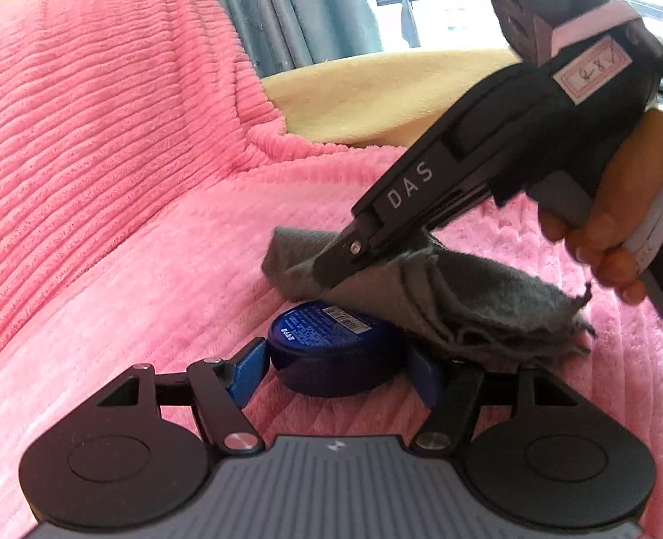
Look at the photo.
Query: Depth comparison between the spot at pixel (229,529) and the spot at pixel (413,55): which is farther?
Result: The spot at pixel (413,55).
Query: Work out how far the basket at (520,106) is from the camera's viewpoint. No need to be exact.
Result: Not visible.
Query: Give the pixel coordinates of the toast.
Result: No toast in view.
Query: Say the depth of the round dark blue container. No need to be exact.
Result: 12 cm.
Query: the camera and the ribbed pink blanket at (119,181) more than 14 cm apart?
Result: Yes.
